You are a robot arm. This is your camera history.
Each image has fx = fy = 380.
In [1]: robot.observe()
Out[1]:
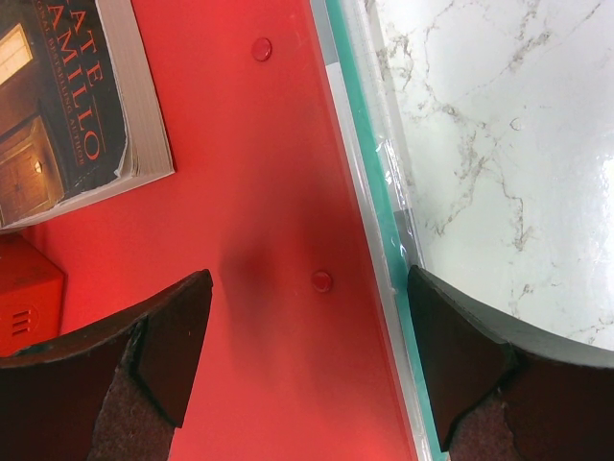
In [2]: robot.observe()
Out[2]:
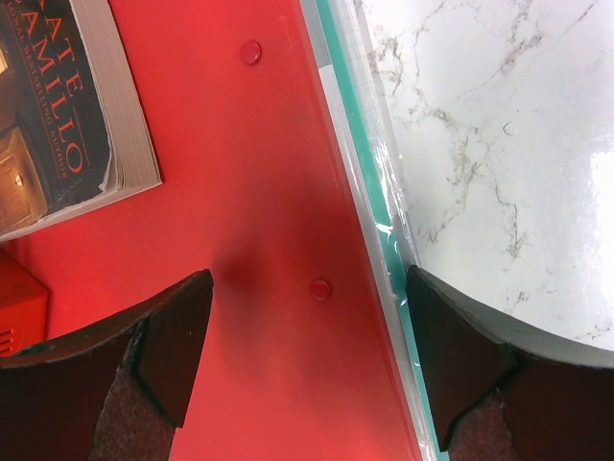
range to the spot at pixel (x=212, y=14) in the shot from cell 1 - 150 millimetres
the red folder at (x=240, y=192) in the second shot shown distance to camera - 152 millimetres
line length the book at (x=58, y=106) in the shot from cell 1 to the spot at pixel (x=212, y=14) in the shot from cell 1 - 83 millimetres
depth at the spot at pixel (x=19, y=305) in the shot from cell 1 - 199 millimetres
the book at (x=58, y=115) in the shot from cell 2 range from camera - 155 millimetres
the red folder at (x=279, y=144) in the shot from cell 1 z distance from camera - 148 millimetres
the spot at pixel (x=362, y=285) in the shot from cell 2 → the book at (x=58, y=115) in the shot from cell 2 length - 144 millimetres
